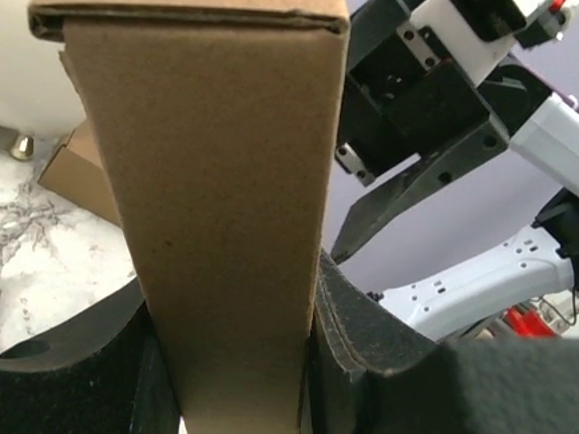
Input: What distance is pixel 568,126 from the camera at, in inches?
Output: about 17.4 in
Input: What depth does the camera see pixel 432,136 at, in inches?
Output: about 12.5 in
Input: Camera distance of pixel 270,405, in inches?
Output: about 4.6 in
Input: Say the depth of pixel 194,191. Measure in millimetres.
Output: about 67 mm
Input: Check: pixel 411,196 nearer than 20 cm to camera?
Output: nope
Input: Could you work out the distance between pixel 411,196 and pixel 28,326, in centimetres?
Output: about 34.3 cm
